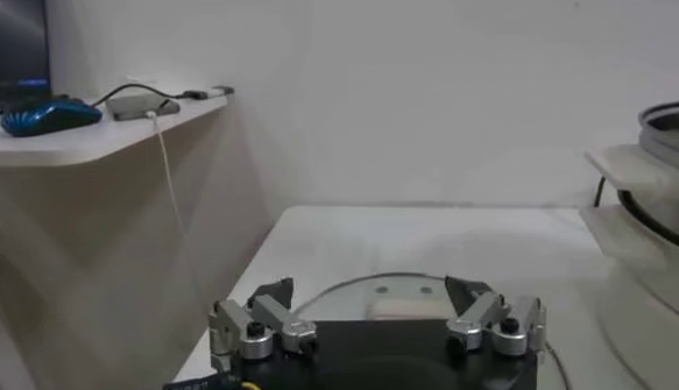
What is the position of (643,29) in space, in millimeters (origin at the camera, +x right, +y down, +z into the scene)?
(444, -241, 548)

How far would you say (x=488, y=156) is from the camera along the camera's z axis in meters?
0.65

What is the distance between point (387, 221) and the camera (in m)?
0.65

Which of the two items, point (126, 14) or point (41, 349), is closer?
point (126, 14)

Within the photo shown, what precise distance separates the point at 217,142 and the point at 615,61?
26.68 inches

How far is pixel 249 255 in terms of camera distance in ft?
2.66

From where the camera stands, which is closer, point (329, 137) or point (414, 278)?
point (414, 278)

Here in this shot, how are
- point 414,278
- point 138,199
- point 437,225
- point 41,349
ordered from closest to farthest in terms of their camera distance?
point 414,278 → point 437,225 → point 138,199 → point 41,349

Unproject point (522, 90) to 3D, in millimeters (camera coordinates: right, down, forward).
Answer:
(293, -167, 606)

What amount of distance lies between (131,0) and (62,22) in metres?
0.15

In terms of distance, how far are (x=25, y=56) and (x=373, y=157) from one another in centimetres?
63.6

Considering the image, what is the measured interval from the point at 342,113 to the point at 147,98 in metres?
0.30

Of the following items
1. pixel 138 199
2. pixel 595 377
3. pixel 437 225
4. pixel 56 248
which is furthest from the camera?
pixel 56 248

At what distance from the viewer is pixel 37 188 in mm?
830

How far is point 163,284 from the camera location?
87.2 cm

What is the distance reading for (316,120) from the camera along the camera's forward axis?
26.94 inches

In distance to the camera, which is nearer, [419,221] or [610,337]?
[610,337]

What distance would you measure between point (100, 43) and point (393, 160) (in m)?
0.57

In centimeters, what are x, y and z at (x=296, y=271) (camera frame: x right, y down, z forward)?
(-5.9, 10.6, 53.3)

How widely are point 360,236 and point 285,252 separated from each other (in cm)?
11.9

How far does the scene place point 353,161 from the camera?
2.295ft

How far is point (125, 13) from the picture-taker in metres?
0.68

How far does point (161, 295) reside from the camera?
2.904 feet
